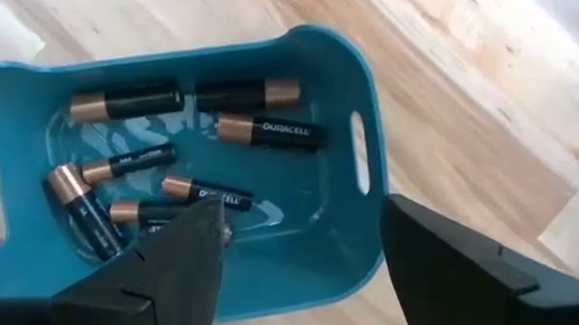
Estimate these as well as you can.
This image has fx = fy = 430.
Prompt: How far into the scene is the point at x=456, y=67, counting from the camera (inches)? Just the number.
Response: 8.7

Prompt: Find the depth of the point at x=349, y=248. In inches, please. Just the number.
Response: 7.7

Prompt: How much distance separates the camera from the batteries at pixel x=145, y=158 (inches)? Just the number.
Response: 8.0

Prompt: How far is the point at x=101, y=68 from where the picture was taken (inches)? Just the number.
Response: 6.7

